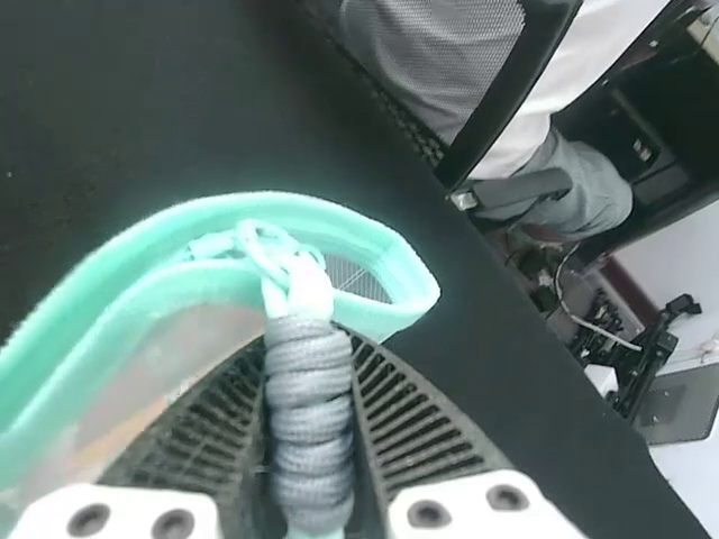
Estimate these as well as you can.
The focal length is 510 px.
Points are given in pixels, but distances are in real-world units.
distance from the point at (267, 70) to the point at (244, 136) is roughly 0.09m
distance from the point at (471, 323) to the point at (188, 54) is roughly 0.33m
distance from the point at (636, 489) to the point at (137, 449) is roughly 0.48m
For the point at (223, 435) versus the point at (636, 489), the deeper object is the point at (636, 489).
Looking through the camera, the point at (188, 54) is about 0.43m away.
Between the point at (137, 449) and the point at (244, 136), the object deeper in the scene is the point at (244, 136).
